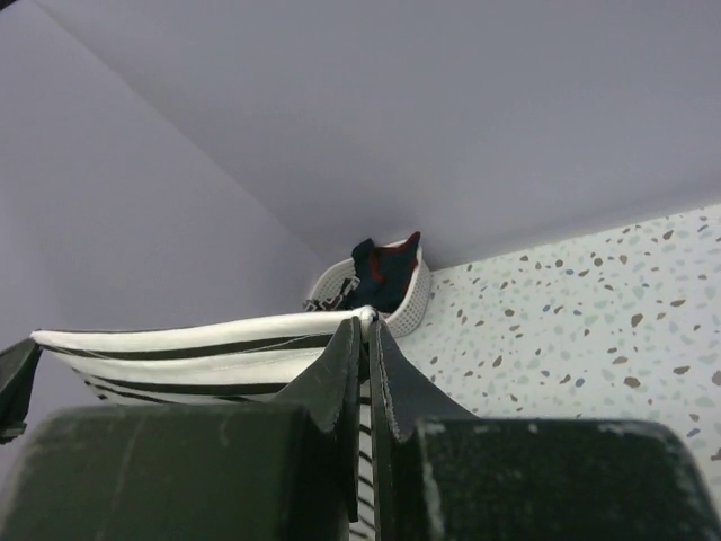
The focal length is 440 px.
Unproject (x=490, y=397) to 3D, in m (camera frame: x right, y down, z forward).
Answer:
(0.206, 0.204, 0.752)

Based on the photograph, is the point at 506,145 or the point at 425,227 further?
the point at 425,227

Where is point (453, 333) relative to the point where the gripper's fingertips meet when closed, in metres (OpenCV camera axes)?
(0.170, 0.094, 0.746)

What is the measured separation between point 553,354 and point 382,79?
0.53 meters

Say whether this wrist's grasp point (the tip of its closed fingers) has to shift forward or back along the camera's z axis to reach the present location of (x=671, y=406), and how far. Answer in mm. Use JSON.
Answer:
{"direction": "forward", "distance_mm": 419}

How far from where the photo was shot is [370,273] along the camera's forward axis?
41.99 inches

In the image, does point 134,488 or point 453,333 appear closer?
point 134,488

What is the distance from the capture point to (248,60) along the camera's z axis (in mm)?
780

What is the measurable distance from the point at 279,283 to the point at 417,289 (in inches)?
14.89

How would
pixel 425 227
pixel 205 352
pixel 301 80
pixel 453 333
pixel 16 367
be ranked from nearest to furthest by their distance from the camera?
pixel 205 352 → pixel 16 367 → pixel 301 80 → pixel 453 333 → pixel 425 227

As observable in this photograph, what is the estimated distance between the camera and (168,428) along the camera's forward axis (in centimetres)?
3.3

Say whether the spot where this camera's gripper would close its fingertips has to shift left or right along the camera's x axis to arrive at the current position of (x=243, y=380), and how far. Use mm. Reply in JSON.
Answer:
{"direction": "left", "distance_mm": 50}

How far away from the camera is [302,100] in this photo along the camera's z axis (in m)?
0.82

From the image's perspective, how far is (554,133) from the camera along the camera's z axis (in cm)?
71.5

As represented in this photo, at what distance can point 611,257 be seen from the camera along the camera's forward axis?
2.494 feet

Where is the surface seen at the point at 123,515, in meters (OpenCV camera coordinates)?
(-0.016, 0.016, 0.029)

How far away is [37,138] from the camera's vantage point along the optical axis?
2.554 ft

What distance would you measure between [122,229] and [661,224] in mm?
983

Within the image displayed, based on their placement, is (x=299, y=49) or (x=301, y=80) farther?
(x=301, y=80)

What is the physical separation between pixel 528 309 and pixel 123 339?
739mm

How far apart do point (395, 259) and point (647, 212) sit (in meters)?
0.50

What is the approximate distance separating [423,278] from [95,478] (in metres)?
0.94

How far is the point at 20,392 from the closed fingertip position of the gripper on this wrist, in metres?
0.42

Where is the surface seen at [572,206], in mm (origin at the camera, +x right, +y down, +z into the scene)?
(378, -131, 819)

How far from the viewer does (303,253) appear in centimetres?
119.9

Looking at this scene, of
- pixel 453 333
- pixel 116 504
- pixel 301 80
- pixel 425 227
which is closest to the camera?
pixel 116 504

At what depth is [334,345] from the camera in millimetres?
116
